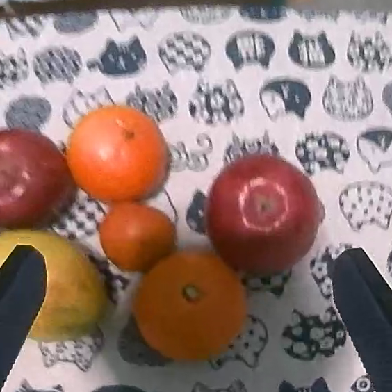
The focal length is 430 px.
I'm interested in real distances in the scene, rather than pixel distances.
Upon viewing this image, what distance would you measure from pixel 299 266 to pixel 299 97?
0.426 ft

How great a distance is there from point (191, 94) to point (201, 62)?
2.8cm

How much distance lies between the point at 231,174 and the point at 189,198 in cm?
6.2

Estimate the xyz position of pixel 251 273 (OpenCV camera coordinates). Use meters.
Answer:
(0.033, 0.047, 0.252)

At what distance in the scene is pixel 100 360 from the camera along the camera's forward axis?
0.822ft

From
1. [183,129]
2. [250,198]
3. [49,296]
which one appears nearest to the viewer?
[49,296]

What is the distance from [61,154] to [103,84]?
9.0 cm

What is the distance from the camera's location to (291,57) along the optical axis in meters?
0.321

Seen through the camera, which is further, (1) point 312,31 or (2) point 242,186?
(1) point 312,31

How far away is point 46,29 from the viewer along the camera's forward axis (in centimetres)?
33.3

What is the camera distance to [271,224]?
0.233 m

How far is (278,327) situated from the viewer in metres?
0.259

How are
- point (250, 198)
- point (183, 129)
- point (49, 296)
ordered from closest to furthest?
1. point (49, 296)
2. point (250, 198)
3. point (183, 129)

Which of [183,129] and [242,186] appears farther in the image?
[183,129]

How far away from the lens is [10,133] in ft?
0.822

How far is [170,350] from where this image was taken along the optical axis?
0.734ft

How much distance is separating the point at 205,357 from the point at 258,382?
44 mm

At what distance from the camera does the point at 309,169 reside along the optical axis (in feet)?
0.993

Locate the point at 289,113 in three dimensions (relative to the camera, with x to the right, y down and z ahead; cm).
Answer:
(7.1, -6.2, 31.6)

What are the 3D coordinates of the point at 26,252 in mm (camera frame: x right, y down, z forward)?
(-45, 16, 109)

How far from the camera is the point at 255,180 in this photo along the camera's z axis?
0.237 metres

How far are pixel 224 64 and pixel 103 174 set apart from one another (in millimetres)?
138
